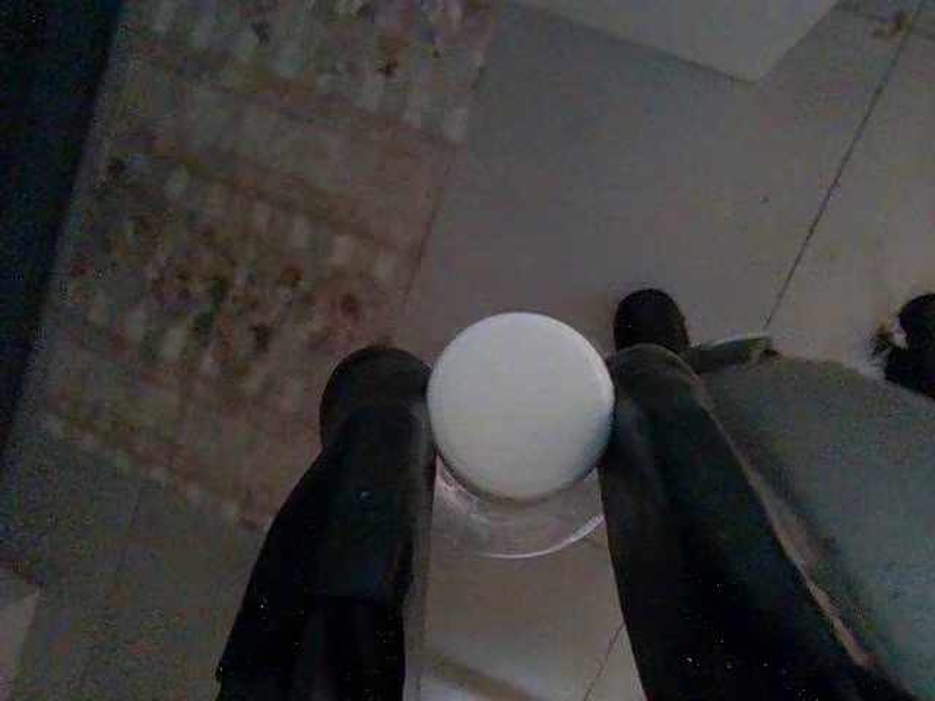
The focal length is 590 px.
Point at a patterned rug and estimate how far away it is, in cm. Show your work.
Location: (268, 161)
Opposite edges: (79, 184), (412, 275)
Span in the image = sqrt((412 - 79)^2 + (275 - 184)^2) = 345 px
True span: about 39.9 cm
Distance = focal length * true span / span in the image = 590 * 39.9 / 345 = 68.2 cm
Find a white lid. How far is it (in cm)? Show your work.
Location: (520, 387)
Opposite edges: (520, 313), (520, 498)
Span in the image = 498 - 313 = 185 px
True span: about 2.7 cm
Distance = focal length * true span / span in the image = 590 * 2.7 / 185 = 8.6 cm
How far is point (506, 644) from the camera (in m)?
0.66
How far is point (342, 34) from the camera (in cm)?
60.9
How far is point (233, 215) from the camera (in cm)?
65.0
